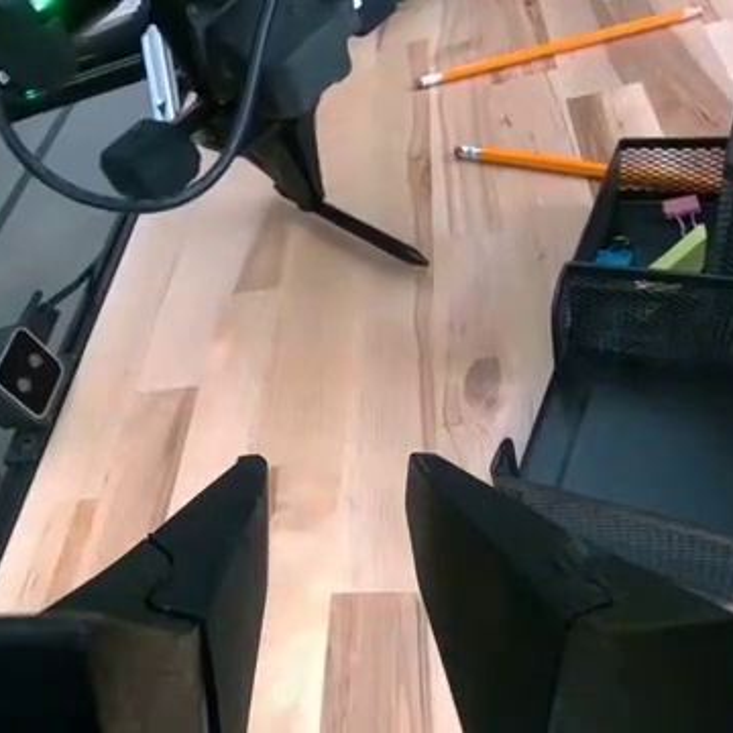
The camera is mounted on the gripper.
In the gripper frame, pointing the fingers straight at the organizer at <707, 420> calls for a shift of 15.9 centimetres to the right and 5.6 centimetres down.
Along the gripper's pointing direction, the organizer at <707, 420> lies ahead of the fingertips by 14.4 centimetres.
